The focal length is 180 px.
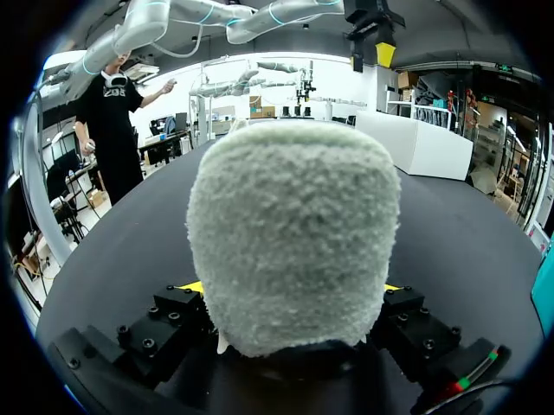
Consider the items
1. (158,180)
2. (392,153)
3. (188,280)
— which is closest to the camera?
(188,280)

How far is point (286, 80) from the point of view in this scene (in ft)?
6.321

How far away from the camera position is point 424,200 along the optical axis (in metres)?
0.267

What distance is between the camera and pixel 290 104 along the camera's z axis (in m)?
3.558

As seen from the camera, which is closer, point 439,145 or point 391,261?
point 391,261

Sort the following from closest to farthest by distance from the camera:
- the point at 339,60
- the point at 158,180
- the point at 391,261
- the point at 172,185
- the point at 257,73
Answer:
the point at 391,261 → the point at 172,185 → the point at 158,180 → the point at 257,73 → the point at 339,60

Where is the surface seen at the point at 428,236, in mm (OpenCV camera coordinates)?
(176, 30, 180)

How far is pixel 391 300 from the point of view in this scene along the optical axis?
67mm

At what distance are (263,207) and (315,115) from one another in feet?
13.202

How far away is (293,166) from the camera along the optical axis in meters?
0.043

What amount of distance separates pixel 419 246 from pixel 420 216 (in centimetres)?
7.9

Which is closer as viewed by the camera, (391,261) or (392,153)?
(391,261)

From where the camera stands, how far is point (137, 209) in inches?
9.19

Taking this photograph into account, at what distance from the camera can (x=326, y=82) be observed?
339.3cm

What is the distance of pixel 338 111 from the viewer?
341.4cm

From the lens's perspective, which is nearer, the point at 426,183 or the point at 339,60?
the point at 426,183

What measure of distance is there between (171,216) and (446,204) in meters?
0.468

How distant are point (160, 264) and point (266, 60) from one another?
63.27 inches

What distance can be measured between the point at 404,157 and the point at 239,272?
19.09 inches

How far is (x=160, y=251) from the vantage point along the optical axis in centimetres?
15.9

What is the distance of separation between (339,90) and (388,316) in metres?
4.660

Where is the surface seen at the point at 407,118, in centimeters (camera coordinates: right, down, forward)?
(29.2, -23.4, 33.9)

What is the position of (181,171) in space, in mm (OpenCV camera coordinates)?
(-272, -104, 390)
